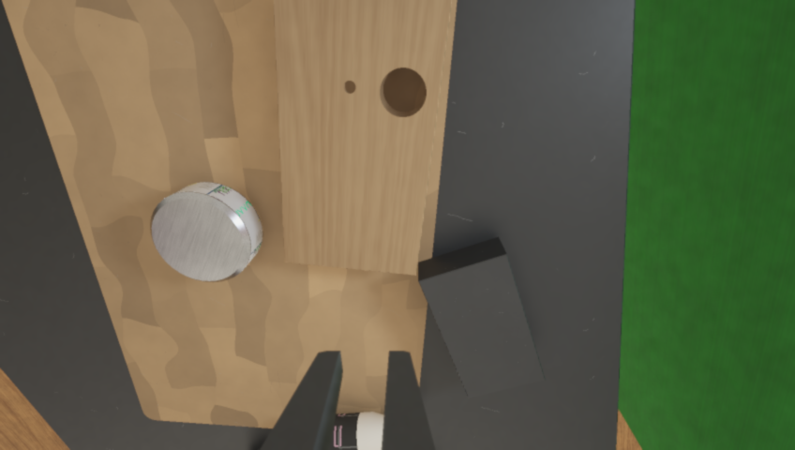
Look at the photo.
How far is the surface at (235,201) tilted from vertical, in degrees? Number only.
0
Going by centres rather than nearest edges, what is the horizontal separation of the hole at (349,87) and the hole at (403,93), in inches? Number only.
1.5
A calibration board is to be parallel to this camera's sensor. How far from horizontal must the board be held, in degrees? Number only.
24
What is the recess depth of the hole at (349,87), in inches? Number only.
0.2
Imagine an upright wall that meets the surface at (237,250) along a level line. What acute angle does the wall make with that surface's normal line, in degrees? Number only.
0
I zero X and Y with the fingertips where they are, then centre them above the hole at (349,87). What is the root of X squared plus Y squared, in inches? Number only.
2.4
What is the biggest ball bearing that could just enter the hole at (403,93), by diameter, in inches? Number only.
1.3
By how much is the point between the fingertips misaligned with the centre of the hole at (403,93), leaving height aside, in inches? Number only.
1.8
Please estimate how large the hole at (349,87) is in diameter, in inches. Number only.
0.3
